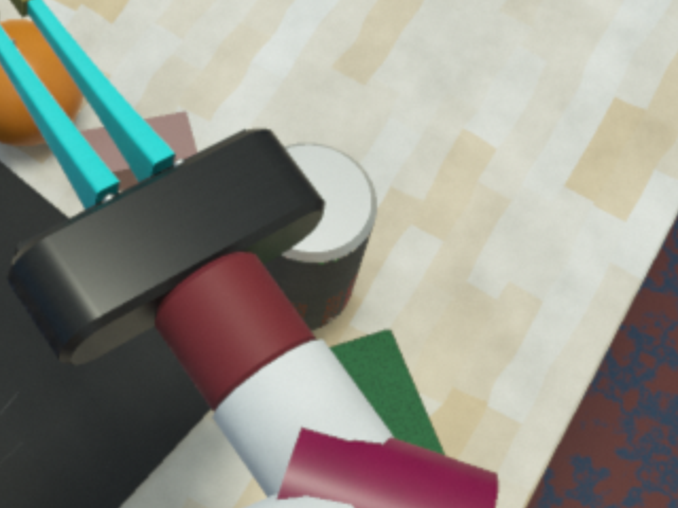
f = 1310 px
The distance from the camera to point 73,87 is 795mm.
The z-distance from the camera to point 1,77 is 772mm.
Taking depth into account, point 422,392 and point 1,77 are 316mm apart.
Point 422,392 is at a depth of 792mm.
